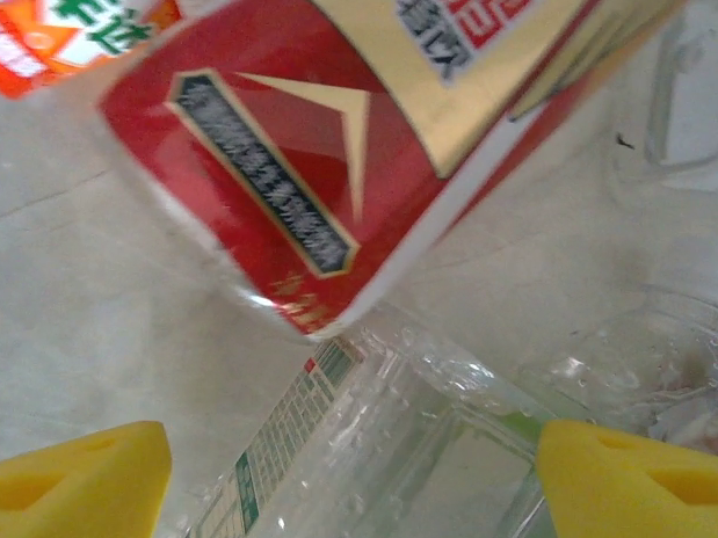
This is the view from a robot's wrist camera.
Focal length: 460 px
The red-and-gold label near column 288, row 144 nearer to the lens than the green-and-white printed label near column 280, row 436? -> yes
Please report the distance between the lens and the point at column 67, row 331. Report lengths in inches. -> 5.0 in
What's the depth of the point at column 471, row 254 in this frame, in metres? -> 0.148 m
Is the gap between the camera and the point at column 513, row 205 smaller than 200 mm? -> yes
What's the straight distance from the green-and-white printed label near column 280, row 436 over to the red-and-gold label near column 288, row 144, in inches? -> 4.0 in
